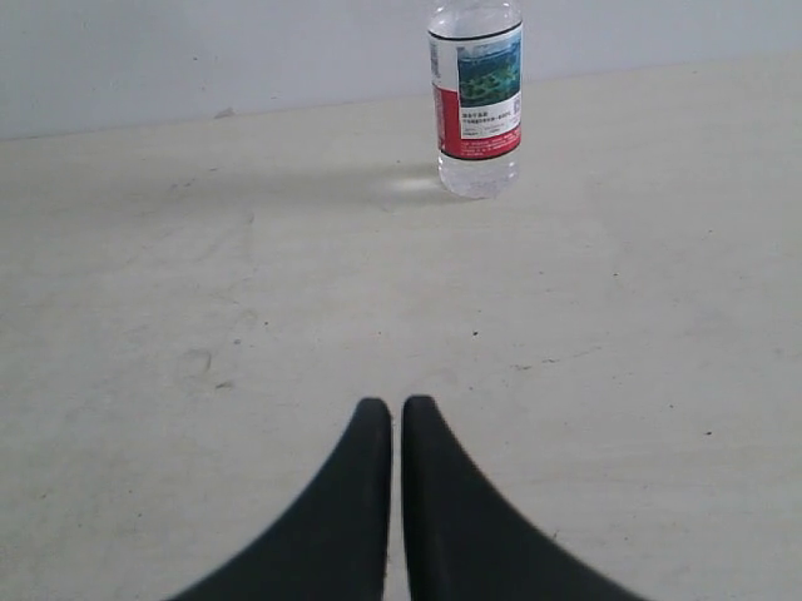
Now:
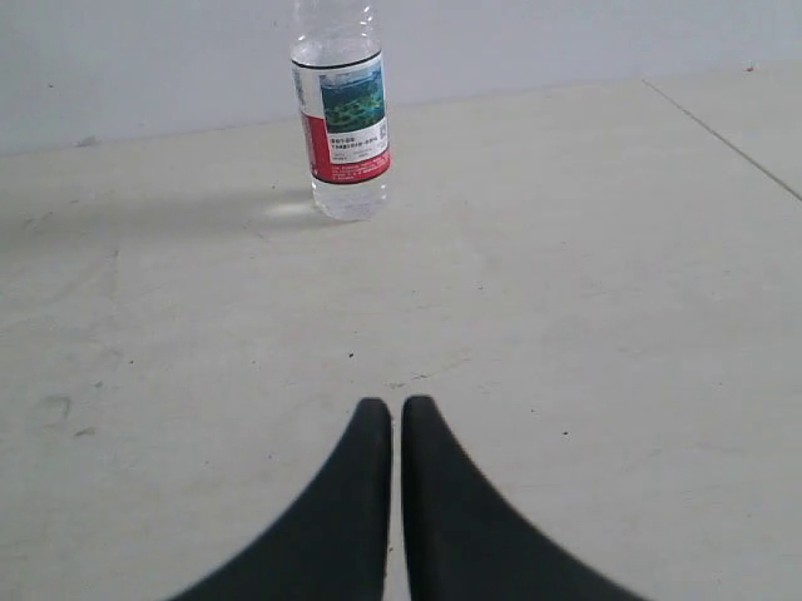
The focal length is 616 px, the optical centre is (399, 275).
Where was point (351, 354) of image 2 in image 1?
[475, 333]
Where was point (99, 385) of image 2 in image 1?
[237, 342]
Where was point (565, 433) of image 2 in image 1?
[707, 433]
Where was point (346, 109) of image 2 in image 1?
[481, 82]
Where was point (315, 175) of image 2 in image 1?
[442, 150]
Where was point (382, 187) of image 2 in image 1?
[511, 164]
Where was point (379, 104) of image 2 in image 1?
[515, 77]
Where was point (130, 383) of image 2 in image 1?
[265, 343]
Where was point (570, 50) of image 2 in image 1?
[722, 22]
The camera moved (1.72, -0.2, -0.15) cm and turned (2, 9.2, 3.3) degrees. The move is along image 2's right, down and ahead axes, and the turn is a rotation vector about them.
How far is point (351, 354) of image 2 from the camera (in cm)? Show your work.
In image 1: (475, 333)
Lens distortion: small
Without the rotation = (475, 333) rotated by (-2, -9.2, -3.3) degrees = (380, 353)
Shift in x = 380 - 351 = 29 px
Pixels from centre = 380 - 399 = -19 px
Depth = (focal length · move right - pixels from centre · move ahead) / shift = (616 · 1.72 - (-19) · (-0.15)) / 29 = (1059.52 - 2.85) / 29 = 1056.67 / 29 = 36.4 cm
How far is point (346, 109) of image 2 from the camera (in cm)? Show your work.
In image 1: (481, 82)
Lens distortion: small
Without the rotation = (481, 82) rotated by (-2, -9.2, -3.3) degrees = (371, 105)
Shift in x = 371 - 346 = 25 px
Pixels from centre = 371 - 399 = -28 px
Depth = (focal length · move right - pixels from centre · move ahead) / shift = (616 · 1.72 - (-28) · (-0.15)) / 25 = (1059.52 - 4.2) / 25 = 1055.32 / 25 = 42.2 cm
